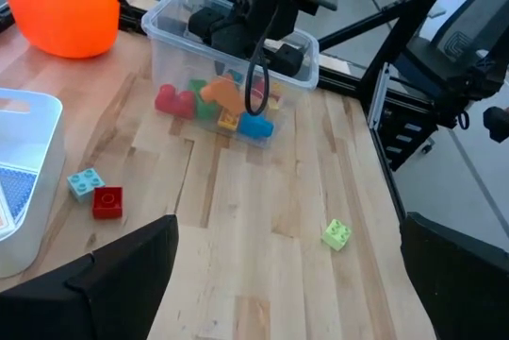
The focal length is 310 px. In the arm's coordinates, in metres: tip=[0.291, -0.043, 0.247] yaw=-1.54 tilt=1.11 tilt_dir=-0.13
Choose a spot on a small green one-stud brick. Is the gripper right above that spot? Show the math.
Small green one-stud brick: at (336, 234)
Where the gripper would land: below the picture
Offset right in the picture ≈ 0.181 m
Offset up in the picture ≈ 0.167 m
Picture right, in the arm's axes = (cos(yaw), sin(yaw)) = (cos(-1.54), sin(-1.54)) = (0.031, -1.000)
Picture up, in the arm's axes = (-sin(yaw), cos(yaw)) = (1.000, 0.031)
Move = offset right · picture right + offset up · picture up = 0.181 · (0.031, -1.000) + 0.167 · (1.000, 0.031) = (0.173, -0.176) m
Goal = tip + move = (0.291, -0.043) + (0.173, -0.176) = (0.464, -0.219) m
Distance to move = √(0.173² + (-0.176)²) = 0.247 m
Lined up (within 0.02 m)? 0.247 ≥ 0.02, so no
